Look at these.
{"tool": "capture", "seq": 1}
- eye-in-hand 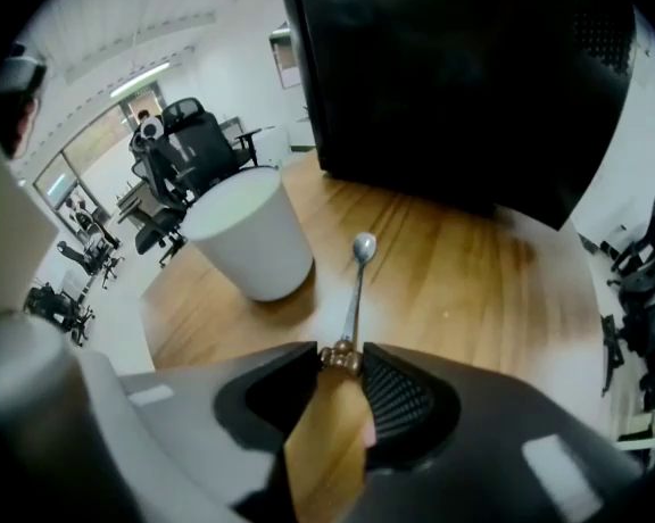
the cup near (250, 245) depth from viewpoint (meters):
0.106
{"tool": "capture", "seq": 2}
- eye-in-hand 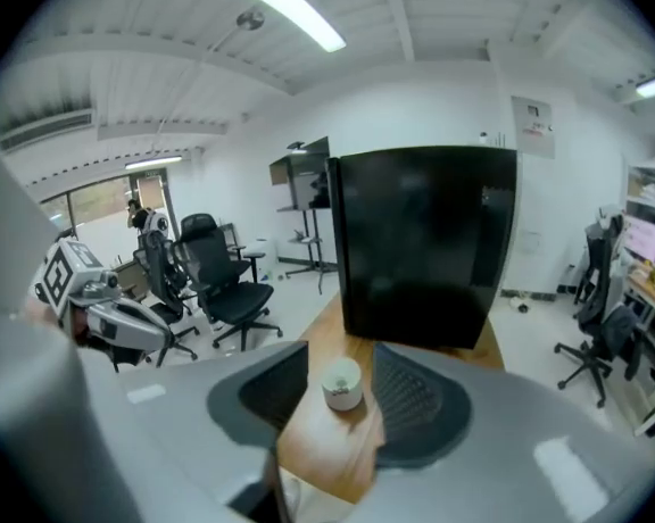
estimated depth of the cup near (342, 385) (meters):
0.265
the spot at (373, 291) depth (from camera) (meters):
0.399
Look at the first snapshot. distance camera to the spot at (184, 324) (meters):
0.161
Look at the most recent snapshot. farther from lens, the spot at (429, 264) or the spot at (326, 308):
spot at (326, 308)
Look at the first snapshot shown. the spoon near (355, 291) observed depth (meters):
0.148
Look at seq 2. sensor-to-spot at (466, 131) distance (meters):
1.147
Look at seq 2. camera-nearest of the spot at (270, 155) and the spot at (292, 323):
spot at (292, 323)
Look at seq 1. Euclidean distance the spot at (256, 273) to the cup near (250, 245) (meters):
0.027
